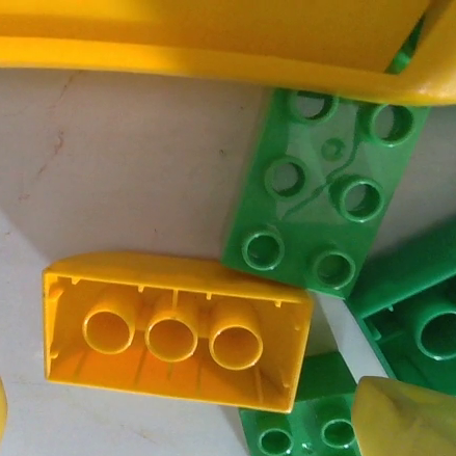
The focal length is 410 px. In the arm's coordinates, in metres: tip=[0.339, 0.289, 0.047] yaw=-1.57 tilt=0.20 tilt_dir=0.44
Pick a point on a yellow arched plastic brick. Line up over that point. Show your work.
Yellow arched plastic brick: pixel (178, 327)
Where the gripper would land: (183, 372)
Gap right in the picture ≈ -0.002 m
Gap up in the picture ≈ 0.011 m
Picture right, in the arm's axes = (cos(yaw), sin(yaw)) = (cos(-1.57), sin(-1.57)) = (0.001, -1.000)
Picture up, in the arm's axes = (-sin(yaw), cos(yaw)) = (1.000, 0.001)
Move = gap right × picture right + gap up × picture up = -0.002 × (0.001, -1.000) + 0.011 × (1.000, 0.001) = (0.011, 0.002) m
Target = tip + move = (0.339, 0.289) + (0.011, 0.002) = (0.350, 0.291) m
Distance to move = √(0.011² + 0.002²) = 0.011 m
Lined up to begin with (within 0.02 m)? 0.011 < 0.02, so yes
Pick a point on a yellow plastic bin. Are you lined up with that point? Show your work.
Yellow plastic bin: pixel (323, 46)
Where the gripper would land: (183, 372)
Gap right in the picture ≈ 0.023 m
Gap up in the picture ≈ 0.072 m
Picture right, in the arm's axes = (cos(yaw), sin(yaw)) = (cos(-1.57), sin(-1.57)) = (0.001, -1.000)
Picture up, in the arm's axes = (-sin(yaw), cos(yaw)) = (1.000, 0.001)
Move = gap right × picture right + gap up × picture up = 0.023 × (0.001, -1.000) + 0.072 × (1.000, 0.001) = (0.072, -0.023) m
Target = tip + move = (0.339, 0.289) + (0.072, -0.023) = (0.411, 0.266) m
Distance to move = √(0.072² + (-0.023)²) = 0.076 m
Lined up (within 0.02 m)? 0.076 ≥ 0.02, so no
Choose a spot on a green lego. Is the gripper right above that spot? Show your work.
Green lego: pixel (329, 161)
Where the gripper would land: (183, 372)
Gap right in the picture ≈ 0.030 m
Gap up in the picture ≈ 0.053 m
Picture right, in the arm's axes = (cos(yaw), sin(yaw)) = (cos(-1.57), sin(-1.57)) = (0.001, -1.000)
Picture up, in the arm's axes = (-sin(yaw), cos(yaw)) = (1.000, 0.001)
Move = gap right × picture right + gap up × picture up = 0.030 × (0.001, -1.000) + 0.053 × (1.000, 0.001) = (0.053, -0.030) m
Target = tip + move = (0.339, 0.289) + (0.053, -0.030) = (0.392, 0.259) m
Distance to move = √(0.053² + (-0.030)²) = 0.061 m
Lined up (within 0.02 m)? 0.061 ≥ 0.02, so no
